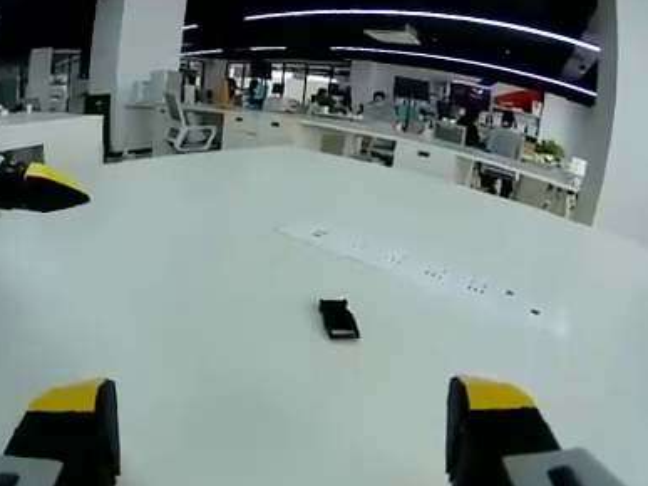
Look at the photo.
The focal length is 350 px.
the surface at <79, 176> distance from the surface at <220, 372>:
20 inches
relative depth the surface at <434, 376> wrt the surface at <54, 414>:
5 inches
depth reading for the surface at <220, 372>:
7 inches
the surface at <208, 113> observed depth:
130 inches
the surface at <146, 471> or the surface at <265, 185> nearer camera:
the surface at <146, 471>
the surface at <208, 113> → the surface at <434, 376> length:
143 inches
